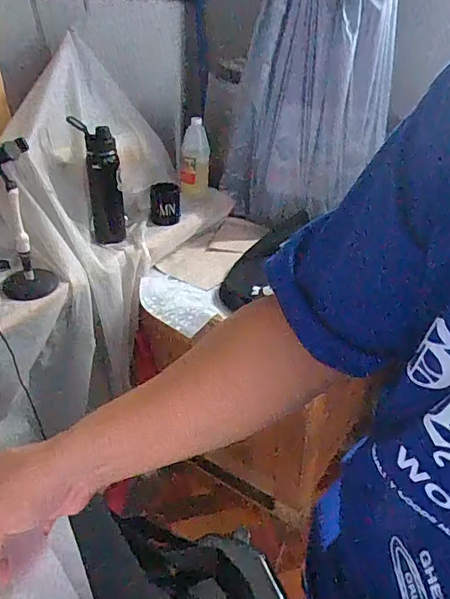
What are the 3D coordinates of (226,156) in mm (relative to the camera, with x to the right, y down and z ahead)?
(5, -498, 1625)

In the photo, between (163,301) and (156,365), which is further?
(156,365)

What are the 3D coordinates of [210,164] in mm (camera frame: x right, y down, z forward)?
(-51, -468, 1619)

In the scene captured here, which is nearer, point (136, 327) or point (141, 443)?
point (141, 443)

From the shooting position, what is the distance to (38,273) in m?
1.06

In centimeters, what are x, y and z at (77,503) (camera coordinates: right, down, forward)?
(-12.1, 16.8, 38.6)

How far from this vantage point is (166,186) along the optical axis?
1431mm

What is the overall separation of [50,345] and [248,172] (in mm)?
914

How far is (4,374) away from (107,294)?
308 millimetres

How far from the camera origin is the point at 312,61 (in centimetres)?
132.0

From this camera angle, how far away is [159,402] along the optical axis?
39.3 centimetres

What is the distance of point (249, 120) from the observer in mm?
1557

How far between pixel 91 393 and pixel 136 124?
883 mm

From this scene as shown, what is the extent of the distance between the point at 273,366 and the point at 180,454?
0.355 feet

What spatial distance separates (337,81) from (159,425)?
127.2 cm

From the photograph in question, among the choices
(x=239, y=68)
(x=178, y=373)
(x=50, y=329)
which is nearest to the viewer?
(x=178, y=373)

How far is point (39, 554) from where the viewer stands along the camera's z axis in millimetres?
407

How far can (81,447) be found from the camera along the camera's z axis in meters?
0.38

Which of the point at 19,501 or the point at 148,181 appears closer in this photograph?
the point at 19,501

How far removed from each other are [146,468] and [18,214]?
74.6 cm

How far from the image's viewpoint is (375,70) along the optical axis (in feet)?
4.49

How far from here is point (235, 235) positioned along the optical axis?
1.59 meters

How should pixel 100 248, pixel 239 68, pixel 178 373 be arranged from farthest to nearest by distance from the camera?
pixel 239 68 > pixel 100 248 > pixel 178 373
